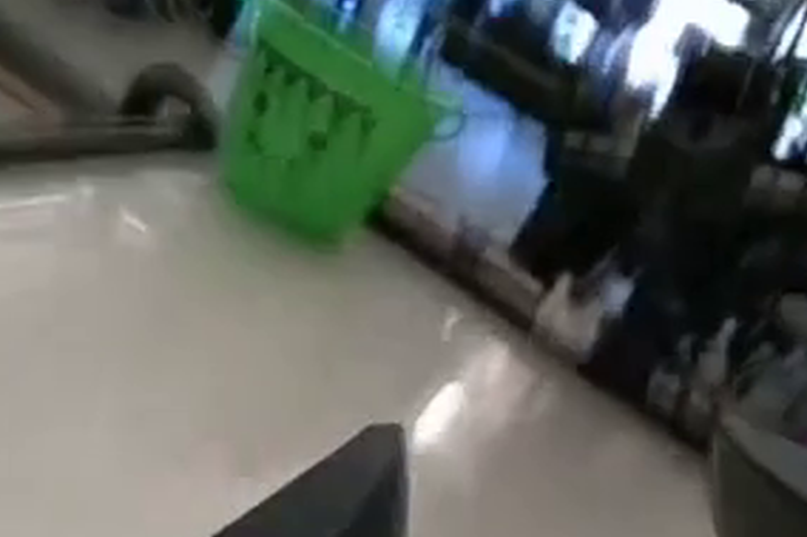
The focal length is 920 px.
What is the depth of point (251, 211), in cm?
64.7
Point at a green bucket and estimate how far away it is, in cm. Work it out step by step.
Location: (333, 120)
Endpoints: (239, 75), (391, 185)
Size in the image = sqrt((391 - 239)^2 + (185 - 75)^2) = 188 px
True size: about 12.8 cm
Distance = focal length * true size / size in the image = 920 * 12.8 / 188 = 62.6 cm
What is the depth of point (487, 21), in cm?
142.6
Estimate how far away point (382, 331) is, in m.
0.604
